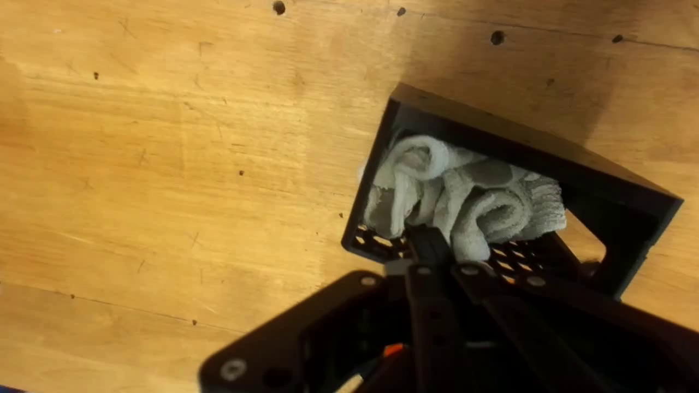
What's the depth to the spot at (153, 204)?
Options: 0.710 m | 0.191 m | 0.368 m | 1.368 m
0.368 m

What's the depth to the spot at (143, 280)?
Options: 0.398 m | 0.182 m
0.398 m

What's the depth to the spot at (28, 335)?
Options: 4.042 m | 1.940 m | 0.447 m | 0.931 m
0.447 m

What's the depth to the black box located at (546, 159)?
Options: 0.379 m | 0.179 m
0.179 m

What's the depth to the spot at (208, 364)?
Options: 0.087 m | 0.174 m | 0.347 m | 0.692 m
0.087 m

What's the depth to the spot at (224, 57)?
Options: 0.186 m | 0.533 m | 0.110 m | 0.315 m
0.315 m

